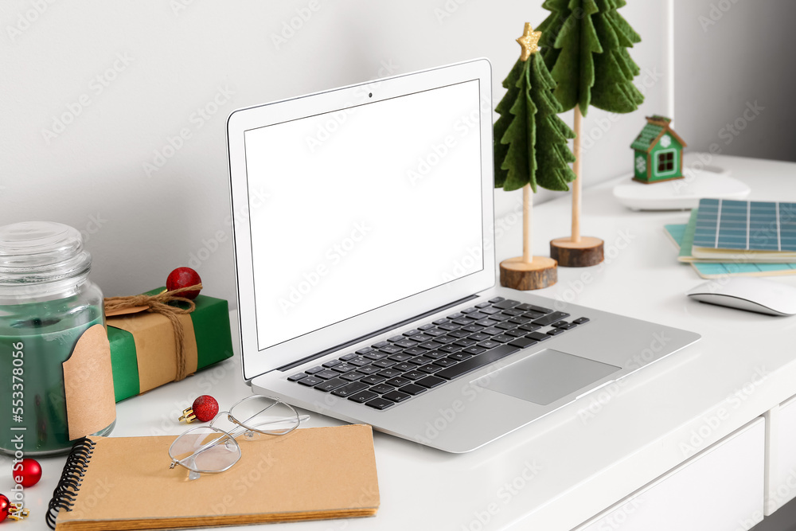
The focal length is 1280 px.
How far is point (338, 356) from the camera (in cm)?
108.1
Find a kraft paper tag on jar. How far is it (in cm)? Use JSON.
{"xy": [89, 384], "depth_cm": 95.1}
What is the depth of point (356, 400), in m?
1.00
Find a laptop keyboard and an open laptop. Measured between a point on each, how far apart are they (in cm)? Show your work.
Laptop keyboard: pixel (435, 352), depth ~ 108.4 cm
Open laptop: pixel (403, 269), depth ~ 114.2 cm
Offset in the image plane ~ 7.5 cm
Depth offset = 114.2 - 108.4 = 5.8 cm
Straight-line distance = sqrt(offset in the image plane**2 + depth offset**2) = sqrt(7.5**2 + 5.8**2) = 9.5 cm
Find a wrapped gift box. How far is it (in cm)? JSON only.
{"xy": [159, 345], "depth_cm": 105.4}
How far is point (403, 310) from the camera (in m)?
1.14
